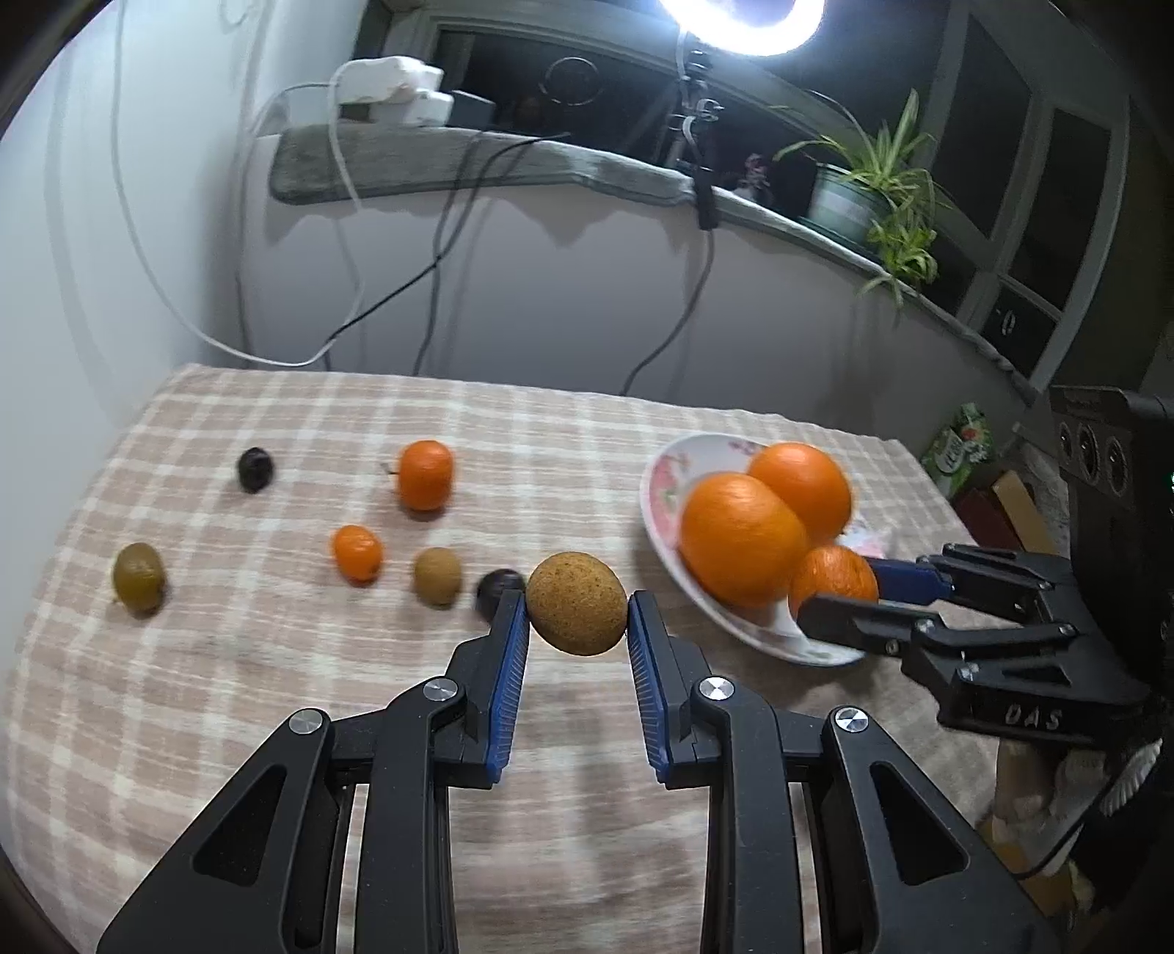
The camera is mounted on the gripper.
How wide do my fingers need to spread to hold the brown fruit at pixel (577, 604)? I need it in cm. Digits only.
2.6
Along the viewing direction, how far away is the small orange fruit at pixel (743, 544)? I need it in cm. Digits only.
19.0
